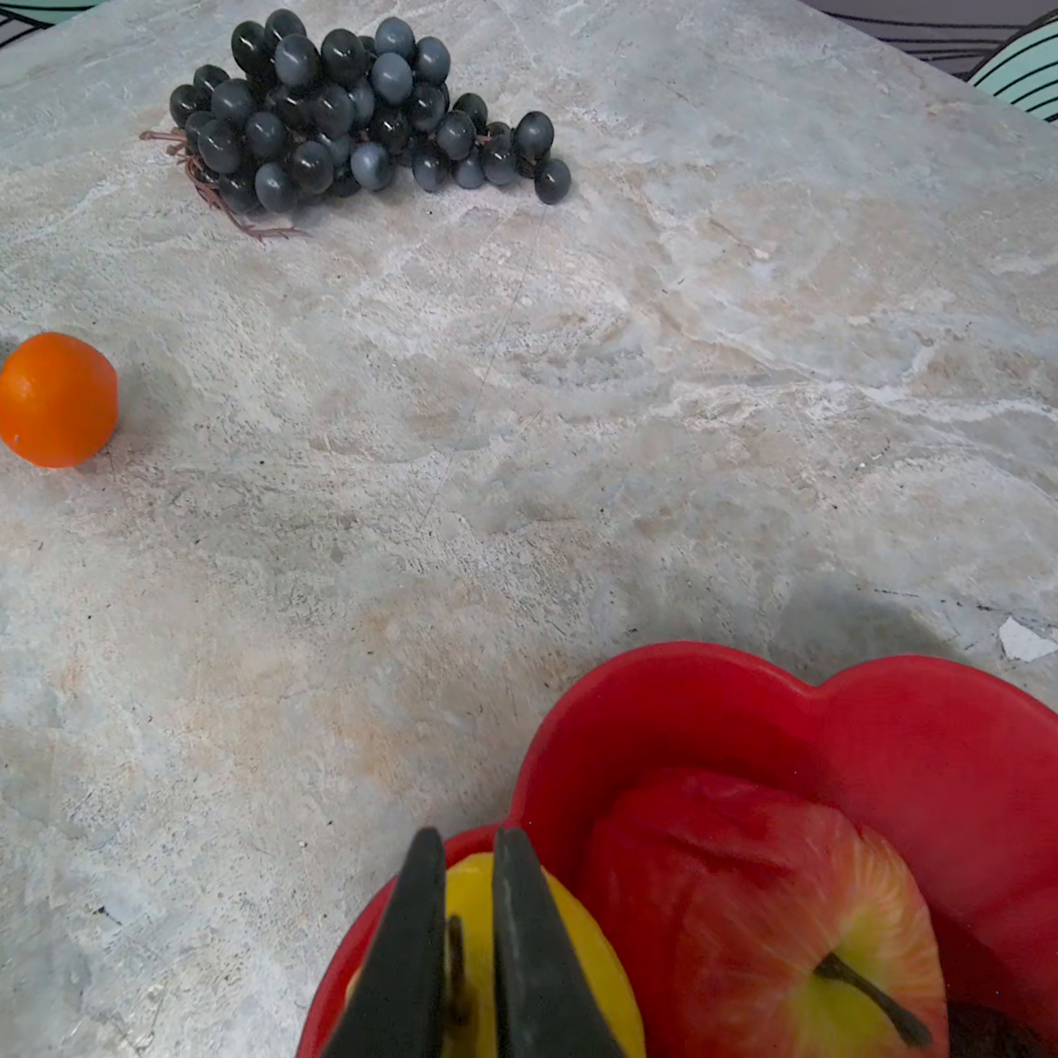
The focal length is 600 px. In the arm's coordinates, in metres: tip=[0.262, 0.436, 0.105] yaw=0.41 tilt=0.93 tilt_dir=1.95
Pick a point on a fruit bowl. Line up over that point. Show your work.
Fruit bowl: at (969, 733)
Where the gripper would land: (446, 850)
Error right in the picture: about 0.139 m
Error up in the picture: about 0.026 m
Picture right, in the arm's axes = (cos(yaw), sin(yaw)) = (cos(0.41), sin(0.41)) = (0.917, 0.399)
Picture up, in the arm's axes = (-sin(yaw), cos(yaw)) = (-0.399, 0.917)
Move = error right * picture right + error up * picture up = 0.139 * (0.917, 0.399) + 0.026 * (-0.399, 0.917) = (0.117, 0.079) m
New position = tip + move = (0.262, 0.436) + (0.117, 0.079) = (0.379, 0.515) m
Length of the move = sqrt(0.117^2 + 0.079^2) = 0.141 m
Already lined up (within 0.02 m)? 0.141 >= 0.02, so no
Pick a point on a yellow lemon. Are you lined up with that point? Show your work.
Yellow lemon: at (607, 969)
Where the gripper would land: (446, 850)
Error right in the picture: about 0.024 m
Error up in the picture: about -0.015 m
Picture right, in the arm's axes = (cos(yaw), sin(yaw)) = (cos(0.41), sin(0.41)) = (0.917, 0.399)
Picture up, in the arm's axes = (-sin(yaw), cos(yaw)) = (-0.399, 0.917)
Move = error right * picture right + error up * picture up = 0.024 * (0.917, 0.399) + (-0.015) * (-0.399, 0.917) = (0.028, -0.004) m
New position = tip + move = (0.262, 0.436) + (0.028, -0.004) = (0.290, 0.432) m
Length of the move = sqrt(0.028^2 + (-0.004)^2) = 0.028 m
Lined up (within 0.02 m)? 0.028 >= 0.02, so no
